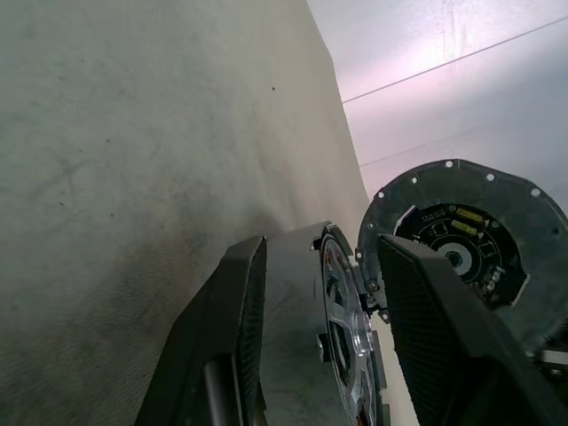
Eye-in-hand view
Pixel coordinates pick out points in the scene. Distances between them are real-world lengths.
the spot at pixel (147,276) to the spot at pixel (276,342) dist:
43 mm.
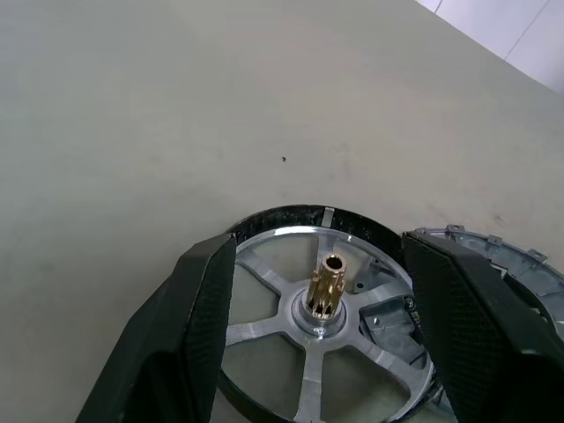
the spoked rotor located at (303,347) to the spot at pixel (229,380) dist:
27 mm.
